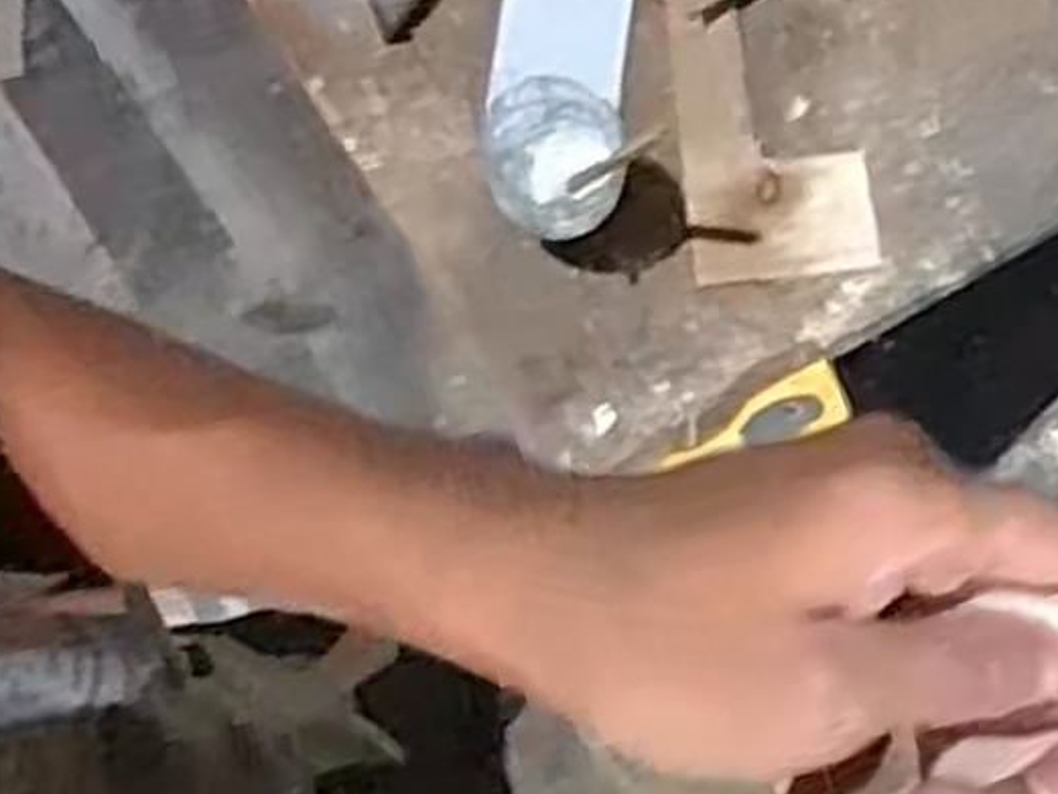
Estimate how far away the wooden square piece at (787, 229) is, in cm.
77.2
